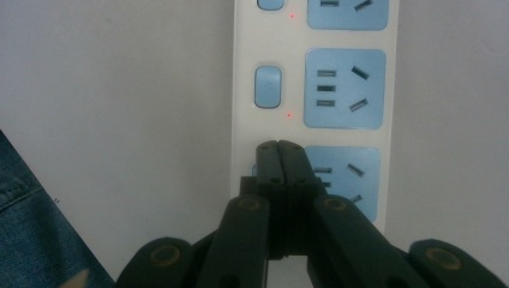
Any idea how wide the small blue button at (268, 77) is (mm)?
11 millimeters
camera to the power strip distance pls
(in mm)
111 millimeters
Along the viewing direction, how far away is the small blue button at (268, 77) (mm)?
113 millimeters
